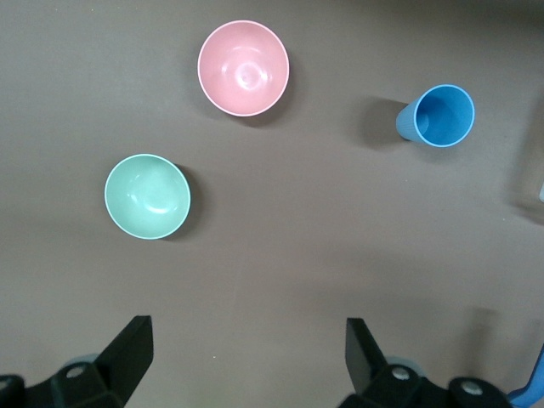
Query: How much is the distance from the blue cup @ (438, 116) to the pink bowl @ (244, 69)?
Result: 0.314 meters
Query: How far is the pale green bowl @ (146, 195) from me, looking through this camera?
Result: 0.557 meters
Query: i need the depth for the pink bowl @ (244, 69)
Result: 0.520 meters
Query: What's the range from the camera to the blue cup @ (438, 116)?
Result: 0.514 meters
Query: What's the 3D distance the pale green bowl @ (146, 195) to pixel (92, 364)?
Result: 0.479 meters
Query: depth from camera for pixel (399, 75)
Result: 0.529 meters
